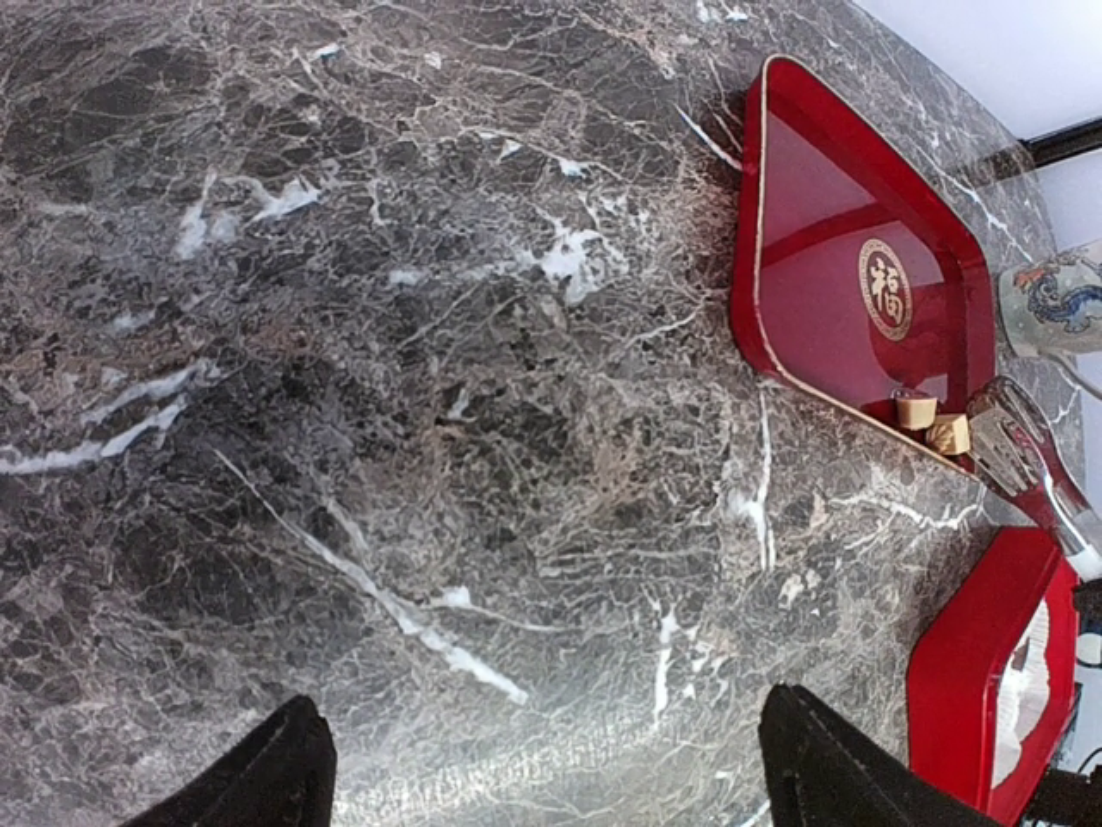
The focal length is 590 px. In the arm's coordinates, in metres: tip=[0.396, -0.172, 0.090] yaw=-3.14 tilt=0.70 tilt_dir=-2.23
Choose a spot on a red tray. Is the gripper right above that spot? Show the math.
Red tray: pixel (863, 300)
Going straight down, the gripper lands at: (426, 635)
Offset right in the picture ≈ 0.215 m
Offset up in the picture ≈ 0.128 m
Picture right, in the arm's axes = (cos(yaw), sin(yaw)) = (cos(-3.14), sin(-3.14)) = (-1.000, -0.002)
Picture up, in the arm's axes = (-sin(yaw), cos(yaw)) = (0.002, -1.000)
Move = offset right · picture right + offset up · picture up = 0.215 · (-1.000, -0.002) + 0.128 · (0.002, -1.000) = (-0.215, -0.128) m
Goal = tip + move = (0.396, -0.172) + (-0.215, -0.128) = (0.181, -0.300) m
Length of the move = √((-0.215)² + (-0.128)²) = 0.250 m
Lined up (within 0.02 m)? 0.250 ≥ 0.02, so no
